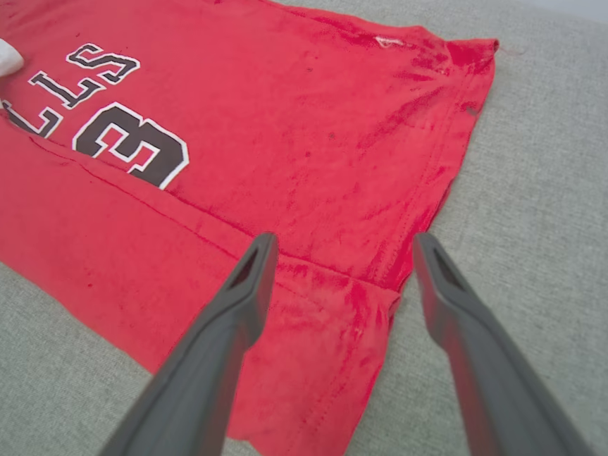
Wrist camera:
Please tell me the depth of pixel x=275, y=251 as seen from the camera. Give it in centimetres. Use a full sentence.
The image puts pixel x=275, y=251 at a depth of 10.3cm.
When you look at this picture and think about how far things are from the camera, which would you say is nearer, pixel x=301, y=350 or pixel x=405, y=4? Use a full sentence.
For pixel x=301, y=350 versus pixel x=405, y=4, closer to the camera is pixel x=301, y=350.
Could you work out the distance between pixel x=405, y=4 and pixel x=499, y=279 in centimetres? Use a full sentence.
Pixel x=405, y=4 and pixel x=499, y=279 sit about 23.0cm from each other.
